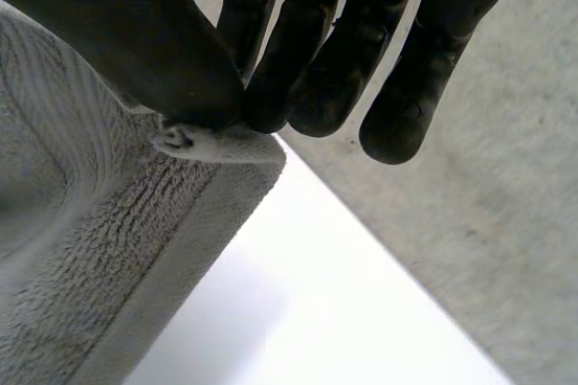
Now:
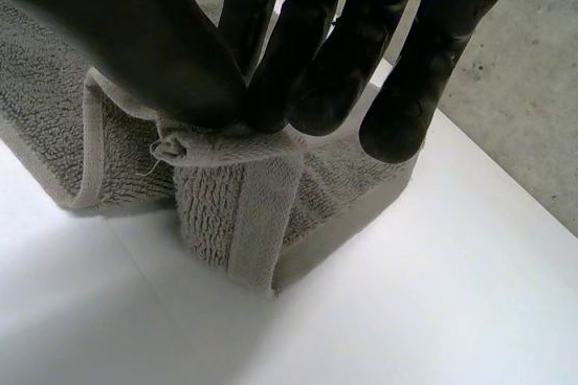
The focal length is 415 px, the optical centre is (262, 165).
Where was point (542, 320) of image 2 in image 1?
out of view
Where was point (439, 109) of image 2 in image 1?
[318, 177]
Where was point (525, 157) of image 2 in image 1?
[391, 225]
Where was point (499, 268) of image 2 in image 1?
[342, 351]
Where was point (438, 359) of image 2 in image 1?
out of view
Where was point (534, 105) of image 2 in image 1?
[396, 179]
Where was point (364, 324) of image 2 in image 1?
out of view
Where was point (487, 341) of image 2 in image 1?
out of view
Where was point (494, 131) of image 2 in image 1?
[365, 200]
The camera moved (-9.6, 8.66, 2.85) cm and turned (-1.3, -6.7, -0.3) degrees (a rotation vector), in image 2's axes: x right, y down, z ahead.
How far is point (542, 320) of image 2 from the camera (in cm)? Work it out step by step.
Same point in image 1: out of view, so can't triangulate
Depth ≈ 37.1 cm
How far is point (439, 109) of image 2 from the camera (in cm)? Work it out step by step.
Same point in image 1: (318, 177)
Lens distortion: small
Without the rotation = (318, 177) rotated by (1.3, 6.7, 0.3) degrees = (368, 168)
Parallax in x = 368 - 439 = -71 px
Pixels from centre = 368 - 262 = 106 px
Depth = (focal length * move right - pixels from centre * move ahead) / parallax = (415 * (-9.6) - 106 * 2.85) / (-71) = (-3984 - 302.1) / (-71) = -4286.1 / (-71) = 60.4 cm
